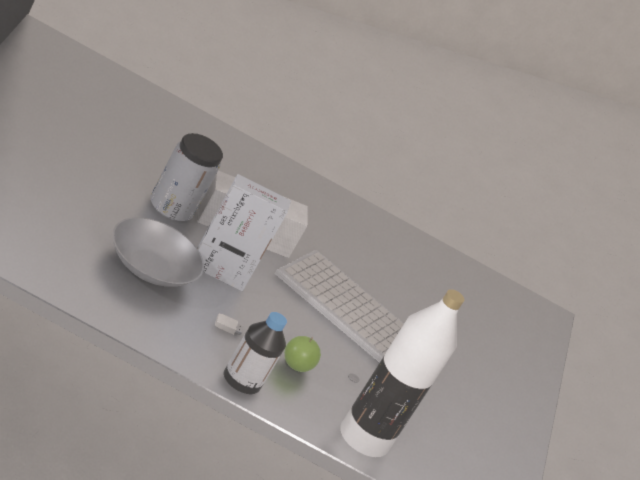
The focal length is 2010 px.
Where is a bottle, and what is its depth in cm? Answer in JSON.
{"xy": [256, 354], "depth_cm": 313.6}
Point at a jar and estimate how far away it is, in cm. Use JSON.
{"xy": [186, 177], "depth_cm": 341.2}
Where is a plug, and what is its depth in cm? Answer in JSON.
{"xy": [228, 324], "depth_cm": 328.2}
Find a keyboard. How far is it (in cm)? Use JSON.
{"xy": [342, 302], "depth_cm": 347.7}
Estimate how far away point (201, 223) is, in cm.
349.7
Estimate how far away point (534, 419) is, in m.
3.50
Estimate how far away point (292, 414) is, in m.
3.19
